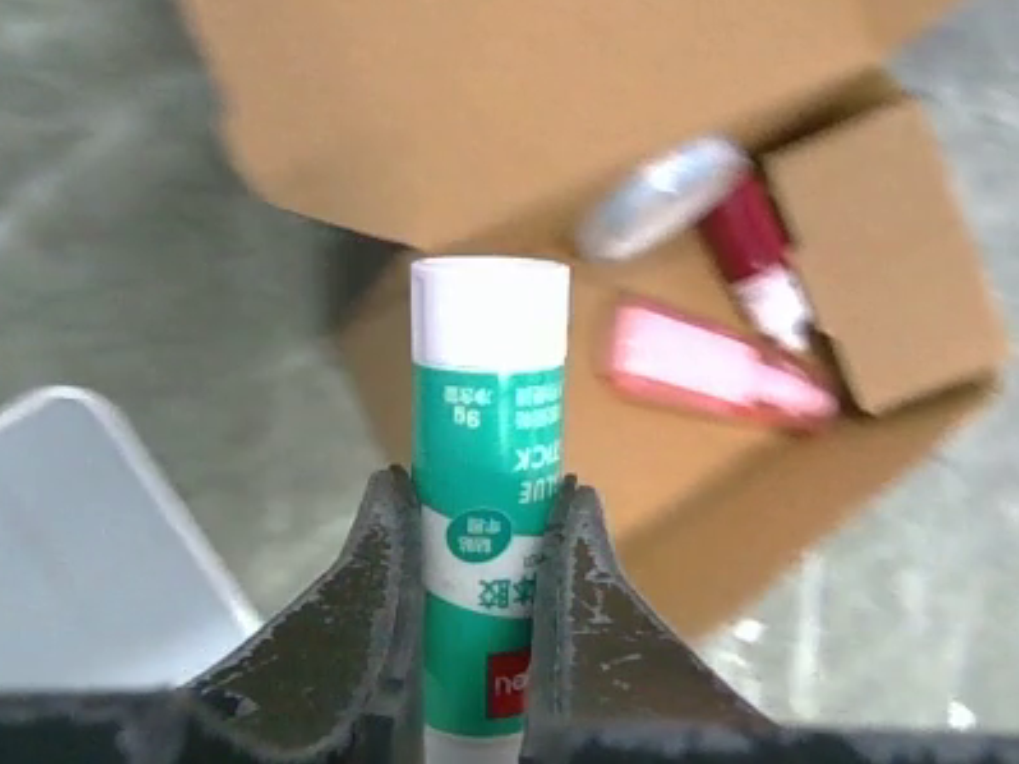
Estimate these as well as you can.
Query: If some code reports x(the green-and-white glue stick near (489, 302)) > x(the pink pen near (693, 366)) for this photo, which way across the image, right or left, does its x-axis run?
Result: left
Query: In pixel coordinates, is x of the green-and-white glue stick near (489, 302) minus x of the red-capped marker near (747, 236) negative or positive?
Result: negative
Query: After exchanging the two side halves of this picture, would the right half contain the red-capped marker near (747, 236)?
Result: no
Query: Leaving out the nearer of the red-capped marker near (747, 236) and the green-and-white glue stick near (489, 302) to the camera, is the green-and-white glue stick near (489, 302) the one left?
Result: no
